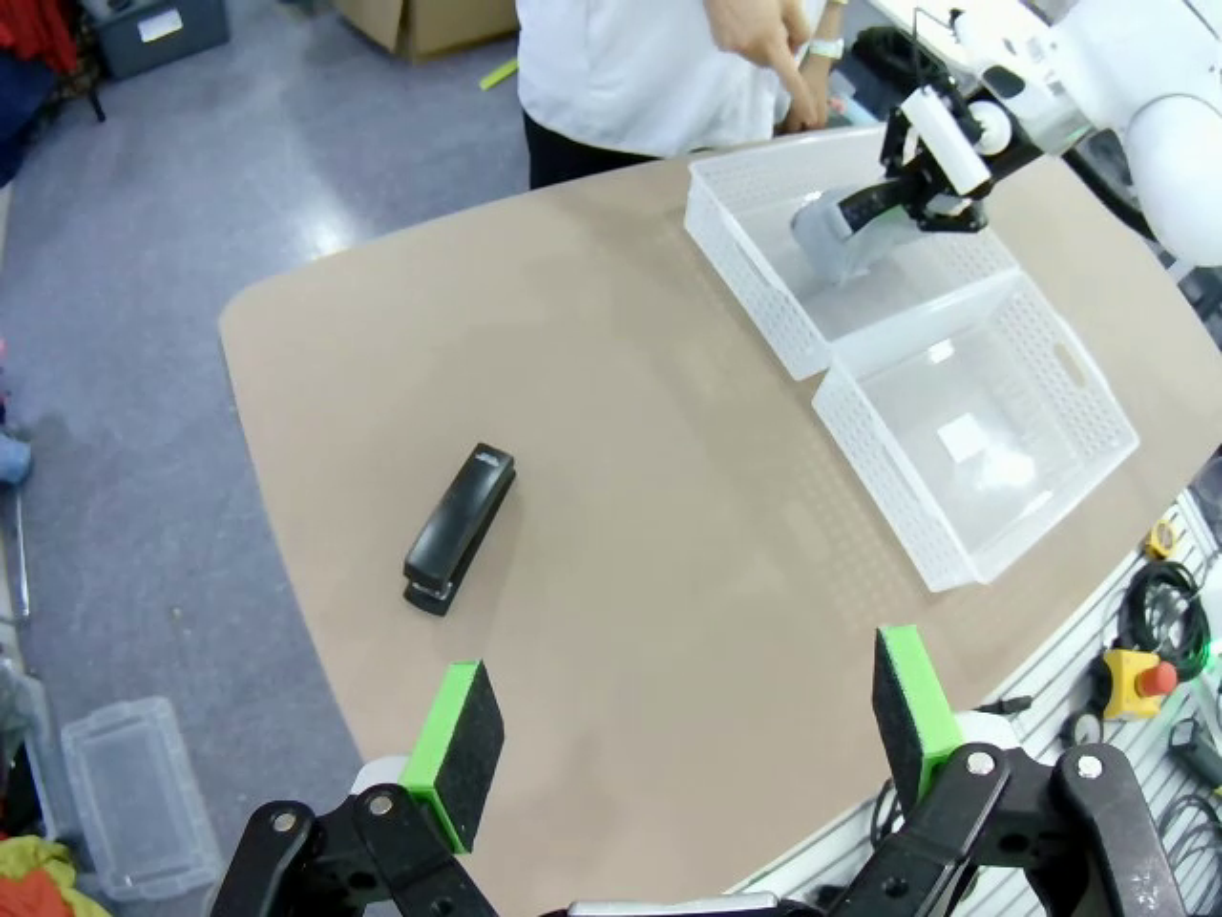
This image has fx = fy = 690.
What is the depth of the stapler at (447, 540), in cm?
47.0
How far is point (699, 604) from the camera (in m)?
0.495
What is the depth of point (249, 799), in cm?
112.6
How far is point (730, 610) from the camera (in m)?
0.496
